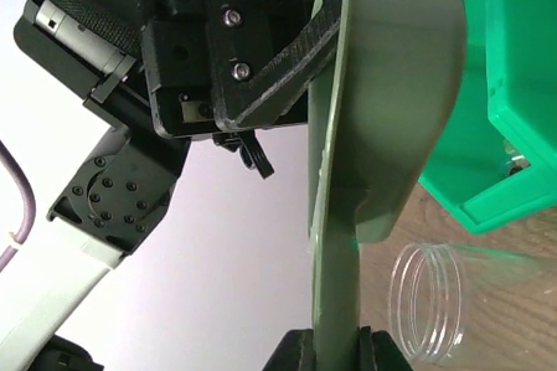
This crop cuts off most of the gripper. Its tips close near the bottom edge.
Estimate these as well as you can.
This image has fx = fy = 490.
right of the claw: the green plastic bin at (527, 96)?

Yes.

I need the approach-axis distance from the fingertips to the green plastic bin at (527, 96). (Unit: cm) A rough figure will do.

About 20 centimeters, forward only.

